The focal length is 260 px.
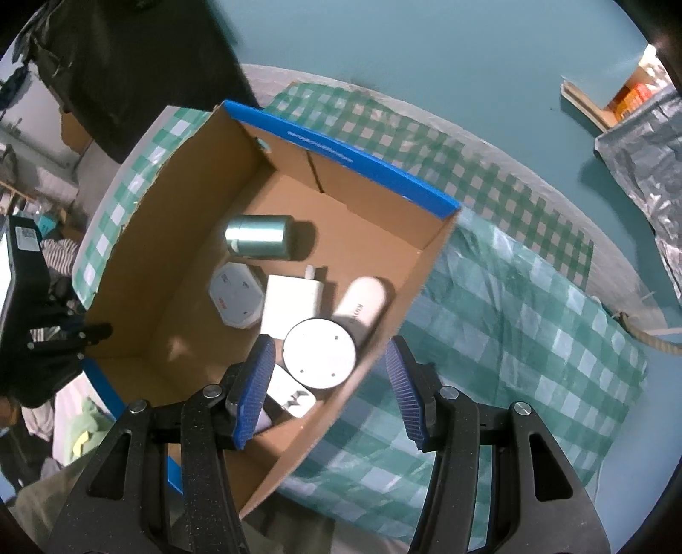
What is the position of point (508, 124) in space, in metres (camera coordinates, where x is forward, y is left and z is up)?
(0.452, -0.434, 0.369)

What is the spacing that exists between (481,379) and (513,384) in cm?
4.6

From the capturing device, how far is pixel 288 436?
0.236 meters

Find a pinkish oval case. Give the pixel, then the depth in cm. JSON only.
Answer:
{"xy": [362, 307], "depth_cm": 22.5}

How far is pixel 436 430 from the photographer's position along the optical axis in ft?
0.212

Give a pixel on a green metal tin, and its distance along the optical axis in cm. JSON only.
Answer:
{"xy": [260, 236], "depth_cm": 23.3}

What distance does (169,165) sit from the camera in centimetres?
18.5

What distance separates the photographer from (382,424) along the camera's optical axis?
230 mm

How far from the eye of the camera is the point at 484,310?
237 millimetres

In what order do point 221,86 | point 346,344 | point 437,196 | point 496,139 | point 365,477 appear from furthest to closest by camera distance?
1. point 221,86
2. point 496,139
3. point 365,477
4. point 346,344
5. point 437,196

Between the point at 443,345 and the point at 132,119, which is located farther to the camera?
the point at 132,119

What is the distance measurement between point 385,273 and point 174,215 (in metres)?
0.219

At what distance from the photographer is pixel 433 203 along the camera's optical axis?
16.0 cm

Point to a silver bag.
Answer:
(639, 153)

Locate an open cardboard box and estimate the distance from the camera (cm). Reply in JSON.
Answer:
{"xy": [166, 238], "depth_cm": 23.0}

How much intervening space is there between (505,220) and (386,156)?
36.3 cm

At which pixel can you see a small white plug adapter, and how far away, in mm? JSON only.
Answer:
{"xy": [290, 396], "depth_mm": 196}

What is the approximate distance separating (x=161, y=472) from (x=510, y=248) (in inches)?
12.95

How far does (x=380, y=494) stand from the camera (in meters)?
0.212

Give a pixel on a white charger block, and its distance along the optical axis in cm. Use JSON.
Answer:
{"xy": [294, 304], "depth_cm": 23.1}

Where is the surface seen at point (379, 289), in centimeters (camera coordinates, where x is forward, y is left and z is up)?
(22.7, -4.3, -1.2)

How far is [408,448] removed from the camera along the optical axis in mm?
221
